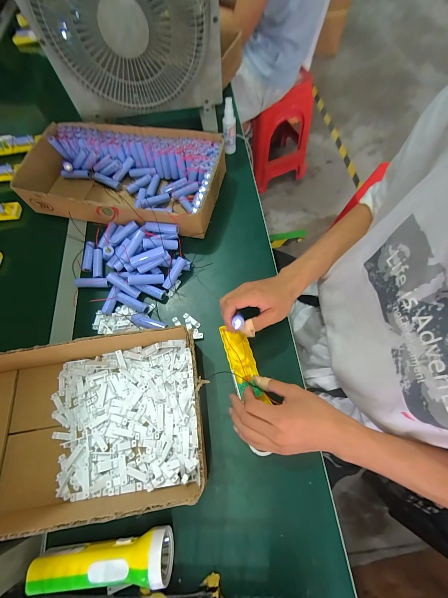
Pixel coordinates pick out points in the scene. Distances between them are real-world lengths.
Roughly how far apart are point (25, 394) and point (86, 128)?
0.58m

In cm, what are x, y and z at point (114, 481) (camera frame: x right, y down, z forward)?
(-15.4, 25.6, 34.1)

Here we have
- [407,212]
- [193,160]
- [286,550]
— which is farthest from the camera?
[193,160]

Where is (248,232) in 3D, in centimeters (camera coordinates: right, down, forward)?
(5.5, -14.7, 53.7)

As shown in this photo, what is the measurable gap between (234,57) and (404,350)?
977 mm

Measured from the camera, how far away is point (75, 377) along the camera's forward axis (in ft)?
1.33

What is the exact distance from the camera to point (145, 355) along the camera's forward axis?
40.5 cm

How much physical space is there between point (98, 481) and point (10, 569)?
108 millimetres

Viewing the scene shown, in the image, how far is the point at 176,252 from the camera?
0.51 m

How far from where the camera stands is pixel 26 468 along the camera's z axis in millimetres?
366

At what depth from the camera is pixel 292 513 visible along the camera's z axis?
1.093 ft

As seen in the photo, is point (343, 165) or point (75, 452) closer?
point (75, 452)

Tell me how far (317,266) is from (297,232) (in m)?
1.09

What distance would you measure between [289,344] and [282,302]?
88mm

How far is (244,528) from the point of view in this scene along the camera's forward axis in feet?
1.08

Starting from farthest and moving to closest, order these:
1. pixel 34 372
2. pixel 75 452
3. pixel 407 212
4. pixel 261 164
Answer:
pixel 261 164 > pixel 34 372 > pixel 75 452 > pixel 407 212

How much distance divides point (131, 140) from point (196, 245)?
292 millimetres

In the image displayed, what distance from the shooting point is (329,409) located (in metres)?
0.32

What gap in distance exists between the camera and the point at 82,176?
23.15 inches

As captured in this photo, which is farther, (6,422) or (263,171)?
(263,171)

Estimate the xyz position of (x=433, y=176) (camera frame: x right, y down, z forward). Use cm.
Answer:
(21.4, -12.5, 25.0)

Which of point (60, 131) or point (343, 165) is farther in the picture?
point (343, 165)

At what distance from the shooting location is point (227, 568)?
313 mm
